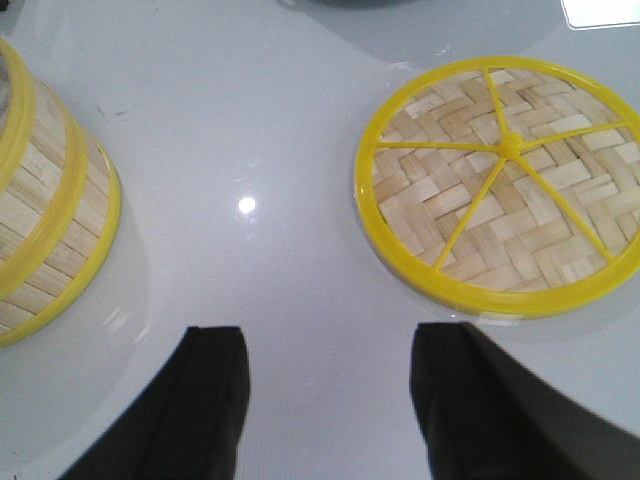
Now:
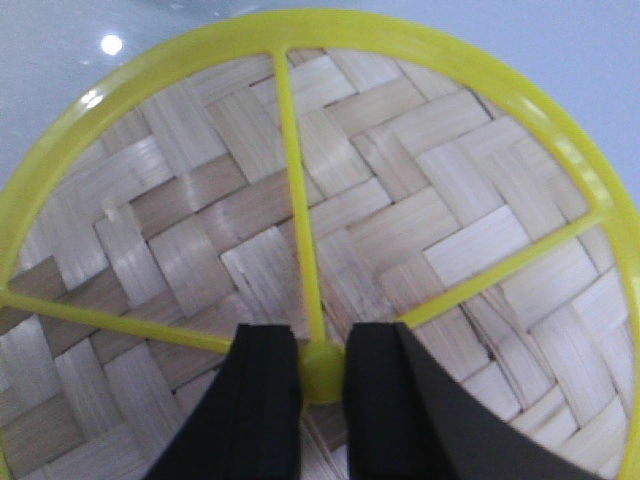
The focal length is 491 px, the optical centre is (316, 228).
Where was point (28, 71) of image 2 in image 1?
[327, 80]
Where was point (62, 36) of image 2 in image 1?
[343, 68]
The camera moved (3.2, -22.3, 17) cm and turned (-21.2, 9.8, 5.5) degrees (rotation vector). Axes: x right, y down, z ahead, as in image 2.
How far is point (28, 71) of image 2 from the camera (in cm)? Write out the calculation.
Same point in image 1: (327, 80)
Lens distortion: small
Without the rotation = (327, 80) rotated by (21.2, -9.8, -5.5) degrees = (207, -156)
Disparity in y = -156 - 71 = -227 px
Pixels from centre = -156 - 228 = -384 px
Depth = (focal length * move down - pixels from centre * move ahead) / disparity = (491 * (-22.3) - (-384) * 17) / (-227) = (-10949.3 - (-6528)) / (-227) = -4421.3 / (-227) = 19.5 cm
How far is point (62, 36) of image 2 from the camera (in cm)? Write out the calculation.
Same point in image 1: (343, 68)
Lens distortion: small
Without the rotation = (343, 68) rotated by (21.2, -9.8, -5.5) degrees = (225, -174)
Disparity in y = -174 - 36 = -210 px
Pixels from centre = -174 - 228 = -402 px
Depth = (focal length * move down - pixels from centre * move ahead) / disparity = (491 * (-22.3) - (-402) * 17) / (-210) = (-10949.3 - (-6834)) / (-210) = -4115.3 / (-210) = 19.6 cm
